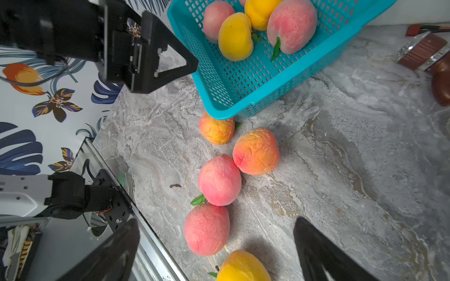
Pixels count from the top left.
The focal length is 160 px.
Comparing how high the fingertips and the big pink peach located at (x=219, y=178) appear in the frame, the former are lower.
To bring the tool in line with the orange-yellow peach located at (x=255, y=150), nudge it right.
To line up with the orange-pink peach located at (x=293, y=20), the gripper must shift right.
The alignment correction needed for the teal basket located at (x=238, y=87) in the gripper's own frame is 4.2 centimetres right and 2.5 centimetres up.
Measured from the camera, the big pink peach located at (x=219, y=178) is 23.8 centimetres away.
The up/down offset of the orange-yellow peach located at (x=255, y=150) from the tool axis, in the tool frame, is 3.1 centimetres down.
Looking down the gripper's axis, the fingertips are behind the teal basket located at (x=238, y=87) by 29.9 centimetres.
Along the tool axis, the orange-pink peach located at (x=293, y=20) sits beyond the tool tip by 24.0 centimetres.
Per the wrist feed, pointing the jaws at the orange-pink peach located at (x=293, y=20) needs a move up.
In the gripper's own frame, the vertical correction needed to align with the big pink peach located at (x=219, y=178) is 6.9 centimetres down.
